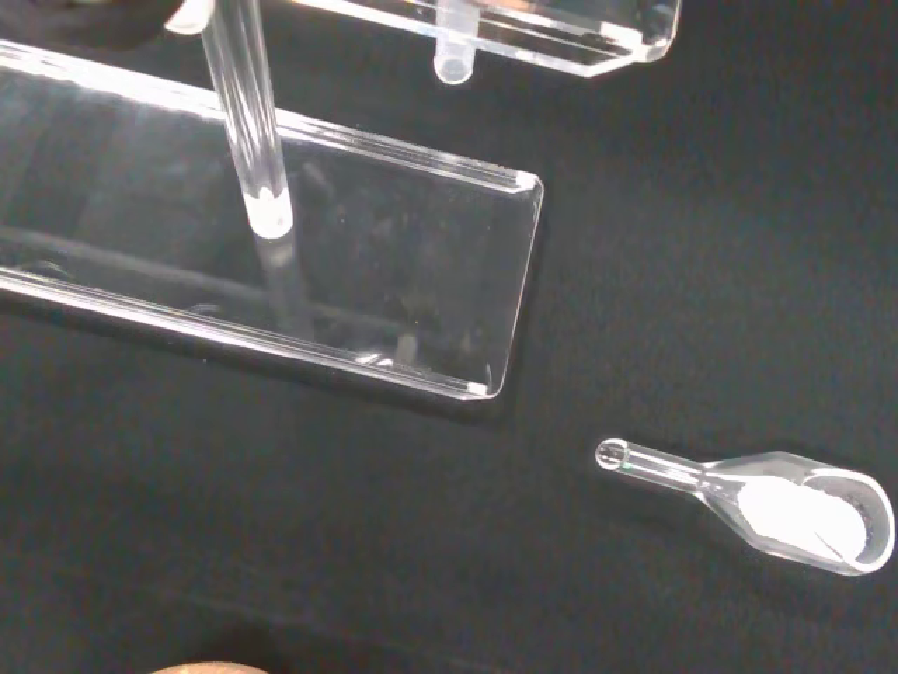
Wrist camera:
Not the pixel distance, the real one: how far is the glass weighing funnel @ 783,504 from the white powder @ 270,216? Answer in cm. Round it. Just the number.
21

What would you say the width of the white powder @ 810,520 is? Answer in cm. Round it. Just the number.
2

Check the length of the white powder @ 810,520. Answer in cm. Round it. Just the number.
5

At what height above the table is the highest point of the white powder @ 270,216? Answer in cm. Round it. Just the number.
3

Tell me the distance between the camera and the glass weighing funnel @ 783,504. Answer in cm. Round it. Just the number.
31

